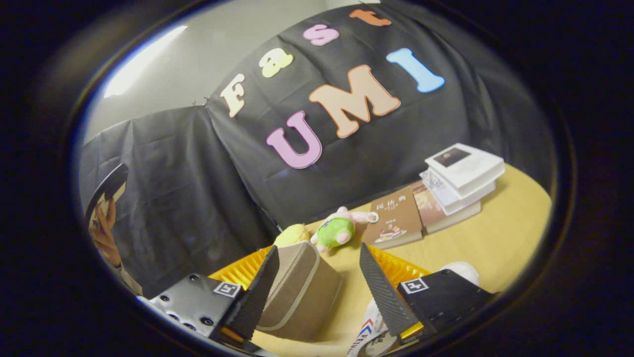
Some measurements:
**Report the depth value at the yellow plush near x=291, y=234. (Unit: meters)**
0.644 m.

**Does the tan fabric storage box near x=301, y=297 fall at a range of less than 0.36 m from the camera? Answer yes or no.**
Yes.

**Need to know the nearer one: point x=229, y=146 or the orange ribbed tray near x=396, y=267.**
The orange ribbed tray near x=396, y=267.

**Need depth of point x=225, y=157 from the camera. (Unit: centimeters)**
107.6 cm.

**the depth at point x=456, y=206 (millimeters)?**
291 mm.

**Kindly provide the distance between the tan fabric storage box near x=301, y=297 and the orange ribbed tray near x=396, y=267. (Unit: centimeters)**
22.5 cm.

